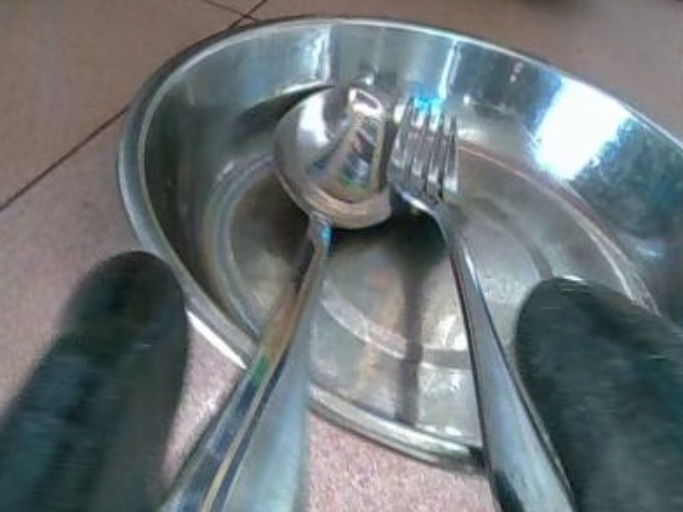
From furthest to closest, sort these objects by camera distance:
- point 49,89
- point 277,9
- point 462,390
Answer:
point 277,9 → point 49,89 → point 462,390

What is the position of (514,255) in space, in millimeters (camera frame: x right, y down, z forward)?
(51, 0, 207)

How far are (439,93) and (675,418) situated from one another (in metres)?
0.180

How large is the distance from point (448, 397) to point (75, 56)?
0.164 metres

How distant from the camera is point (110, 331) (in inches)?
3.14

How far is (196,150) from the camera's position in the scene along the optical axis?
7.19 inches

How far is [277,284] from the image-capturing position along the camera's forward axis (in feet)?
0.580

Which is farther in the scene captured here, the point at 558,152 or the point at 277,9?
the point at 277,9

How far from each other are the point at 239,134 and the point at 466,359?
0.289 feet

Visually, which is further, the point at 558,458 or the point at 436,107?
the point at 436,107

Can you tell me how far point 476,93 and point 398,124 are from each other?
45mm

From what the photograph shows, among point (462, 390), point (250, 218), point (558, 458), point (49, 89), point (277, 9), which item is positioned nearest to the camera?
point (558, 458)

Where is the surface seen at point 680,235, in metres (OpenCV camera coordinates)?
(0.096, -0.006, 0.203)

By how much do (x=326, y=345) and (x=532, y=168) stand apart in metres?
0.103

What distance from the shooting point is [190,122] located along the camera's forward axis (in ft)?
0.594

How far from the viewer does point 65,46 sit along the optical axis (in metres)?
0.233

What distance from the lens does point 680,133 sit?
0.947 ft

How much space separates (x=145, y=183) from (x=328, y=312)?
5.5 centimetres

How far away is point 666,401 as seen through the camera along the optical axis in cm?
7.0

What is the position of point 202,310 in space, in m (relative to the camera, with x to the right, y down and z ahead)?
(-0.024, 0.010, 0.123)

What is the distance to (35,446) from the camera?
62 millimetres

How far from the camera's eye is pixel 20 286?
15.7cm

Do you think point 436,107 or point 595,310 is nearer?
point 595,310
